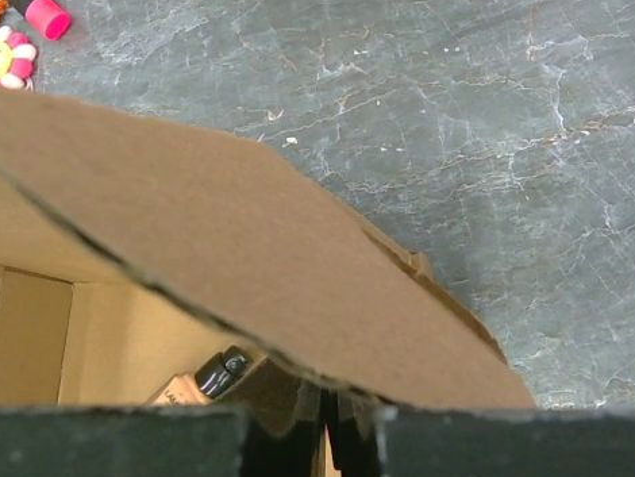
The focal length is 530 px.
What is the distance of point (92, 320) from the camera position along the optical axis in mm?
369

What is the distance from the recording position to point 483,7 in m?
0.34

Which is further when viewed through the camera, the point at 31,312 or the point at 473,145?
the point at 31,312

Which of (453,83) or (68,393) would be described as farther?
(68,393)

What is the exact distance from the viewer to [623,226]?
0.28 meters

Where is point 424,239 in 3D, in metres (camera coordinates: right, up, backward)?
(0.064, -0.001, -0.314)

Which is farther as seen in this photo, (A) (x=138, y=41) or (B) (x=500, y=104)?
(A) (x=138, y=41)

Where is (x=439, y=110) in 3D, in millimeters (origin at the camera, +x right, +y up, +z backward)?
(77, 81, -330)

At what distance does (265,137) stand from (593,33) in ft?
0.71

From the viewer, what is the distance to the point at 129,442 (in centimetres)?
3.3

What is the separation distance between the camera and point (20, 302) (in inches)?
13.45

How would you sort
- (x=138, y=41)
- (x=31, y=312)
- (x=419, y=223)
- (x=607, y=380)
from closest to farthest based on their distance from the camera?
(x=607, y=380), (x=419, y=223), (x=31, y=312), (x=138, y=41)

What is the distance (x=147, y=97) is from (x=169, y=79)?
0.87 inches

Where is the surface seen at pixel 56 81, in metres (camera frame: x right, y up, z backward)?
(-0.215, 0.129, -0.440)

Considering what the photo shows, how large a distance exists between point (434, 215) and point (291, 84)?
0.456ft

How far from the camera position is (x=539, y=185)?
30.1 cm

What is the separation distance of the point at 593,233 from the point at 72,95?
0.40 meters

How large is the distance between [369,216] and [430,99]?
0.09 meters

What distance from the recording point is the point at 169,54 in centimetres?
40.9

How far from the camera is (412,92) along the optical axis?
0.34 metres

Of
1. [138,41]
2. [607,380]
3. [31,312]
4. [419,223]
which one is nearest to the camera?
[607,380]

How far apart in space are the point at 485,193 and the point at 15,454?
30.3cm

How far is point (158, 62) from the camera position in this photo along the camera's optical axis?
41.1 cm
